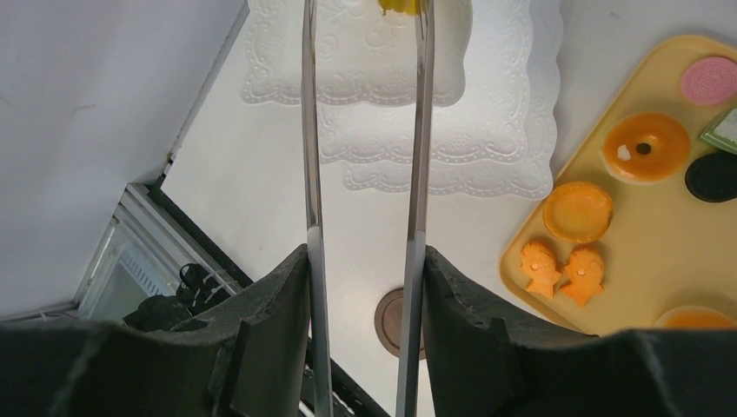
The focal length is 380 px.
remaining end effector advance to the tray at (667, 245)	118 mm.
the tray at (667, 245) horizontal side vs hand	Right.
